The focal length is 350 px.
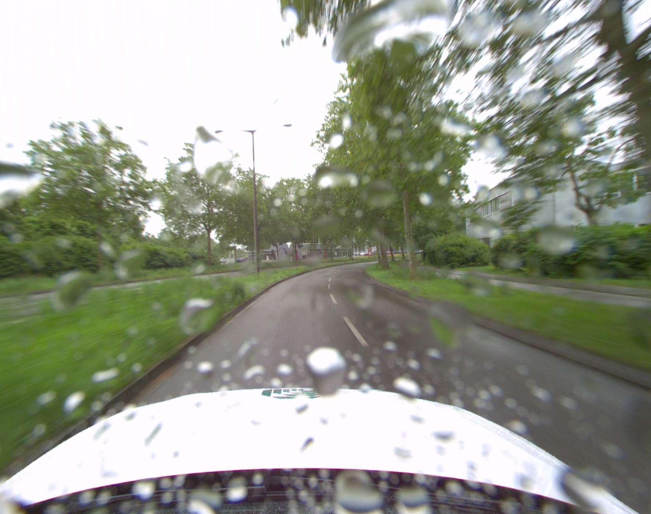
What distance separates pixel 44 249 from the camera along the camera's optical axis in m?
25.9

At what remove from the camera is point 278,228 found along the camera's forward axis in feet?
185

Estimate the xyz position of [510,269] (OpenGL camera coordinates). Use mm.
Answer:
(12219, -855, -25287)

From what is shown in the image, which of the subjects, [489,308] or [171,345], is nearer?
[171,345]

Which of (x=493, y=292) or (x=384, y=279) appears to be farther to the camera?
(x=384, y=279)

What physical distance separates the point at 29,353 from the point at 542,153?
12.0 metres

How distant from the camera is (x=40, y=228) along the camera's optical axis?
116ft

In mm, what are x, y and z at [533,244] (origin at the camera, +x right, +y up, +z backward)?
(10993, 686, -20298)

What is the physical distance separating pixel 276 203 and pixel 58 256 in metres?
29.8

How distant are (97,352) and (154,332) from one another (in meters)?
1.21

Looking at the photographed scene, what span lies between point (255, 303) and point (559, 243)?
15.6 metres

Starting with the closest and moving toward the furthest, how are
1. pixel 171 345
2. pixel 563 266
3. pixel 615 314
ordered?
pixel 171 345 → pixel 615 314 → pixel 563 266

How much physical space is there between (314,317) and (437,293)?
17.9ft

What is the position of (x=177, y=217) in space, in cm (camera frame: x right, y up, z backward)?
(-1544, 399, -3466)

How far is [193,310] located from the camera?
7115mm

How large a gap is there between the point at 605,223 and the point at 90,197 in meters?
45.5

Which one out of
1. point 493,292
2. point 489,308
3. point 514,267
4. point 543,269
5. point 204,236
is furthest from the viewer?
point 204,236

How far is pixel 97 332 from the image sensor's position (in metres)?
5.07

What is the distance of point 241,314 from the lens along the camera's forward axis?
9561 millimetres

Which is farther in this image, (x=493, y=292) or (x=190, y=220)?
(x=190, y=220)

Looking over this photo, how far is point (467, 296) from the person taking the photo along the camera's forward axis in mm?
12020

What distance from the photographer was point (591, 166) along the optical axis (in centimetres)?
1005

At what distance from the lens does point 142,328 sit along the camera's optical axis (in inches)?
198
